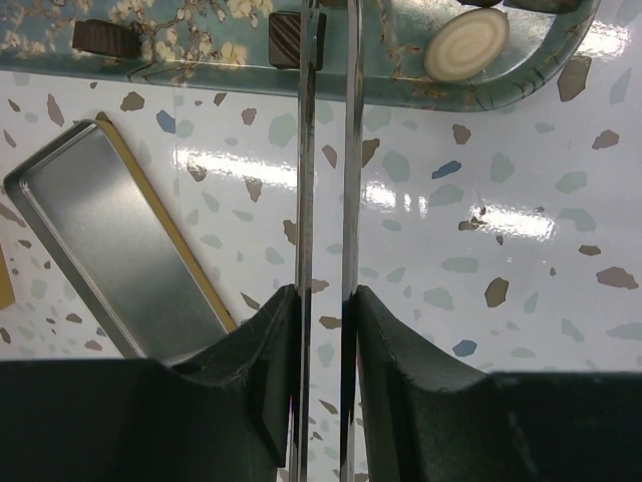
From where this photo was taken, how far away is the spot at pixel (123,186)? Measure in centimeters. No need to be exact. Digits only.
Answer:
28
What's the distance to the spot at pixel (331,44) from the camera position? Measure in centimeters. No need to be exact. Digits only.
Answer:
20
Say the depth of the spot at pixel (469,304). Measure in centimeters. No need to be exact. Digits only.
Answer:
24
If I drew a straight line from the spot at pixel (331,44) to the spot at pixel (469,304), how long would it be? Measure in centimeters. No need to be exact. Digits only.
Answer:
17
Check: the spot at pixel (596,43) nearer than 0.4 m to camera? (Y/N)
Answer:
Y
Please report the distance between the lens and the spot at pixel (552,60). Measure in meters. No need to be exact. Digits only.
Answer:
0.17
